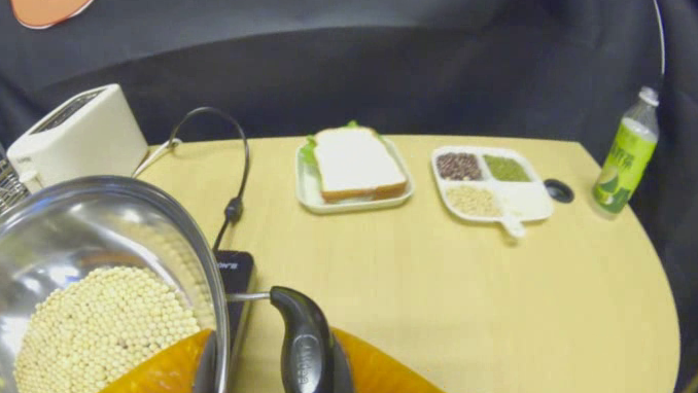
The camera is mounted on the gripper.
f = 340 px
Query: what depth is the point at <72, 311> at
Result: Approx. 0.168 metres.
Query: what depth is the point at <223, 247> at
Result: Approx. 0.364 metres.
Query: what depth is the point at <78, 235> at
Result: Approx. 0.193 metres.
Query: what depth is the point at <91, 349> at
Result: Approx. 0.149 metres.
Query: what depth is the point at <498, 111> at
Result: Approx. 0.649 metres.
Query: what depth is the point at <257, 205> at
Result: Approx. 0.428 metres.
